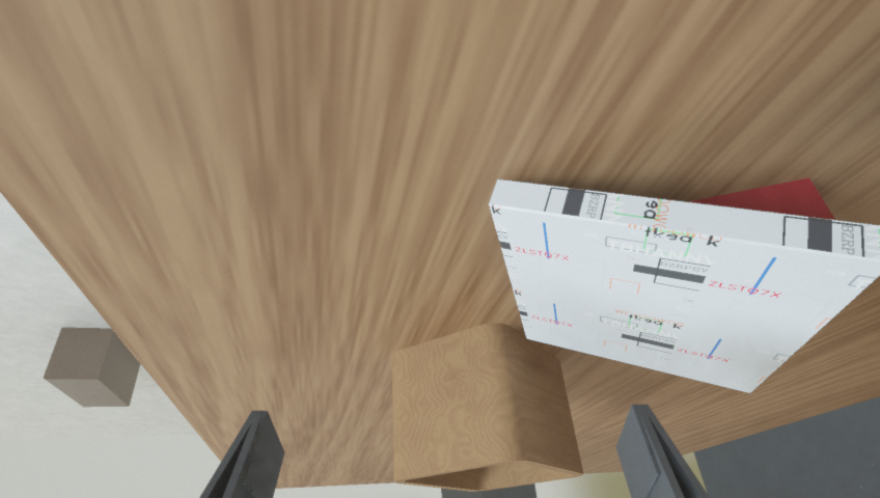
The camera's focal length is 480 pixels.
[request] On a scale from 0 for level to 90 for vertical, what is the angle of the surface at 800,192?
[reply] 90°.
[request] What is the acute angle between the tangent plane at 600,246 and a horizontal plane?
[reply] 24°.
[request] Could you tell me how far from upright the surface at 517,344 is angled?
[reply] 0°.
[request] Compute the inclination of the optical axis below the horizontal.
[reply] 32°.
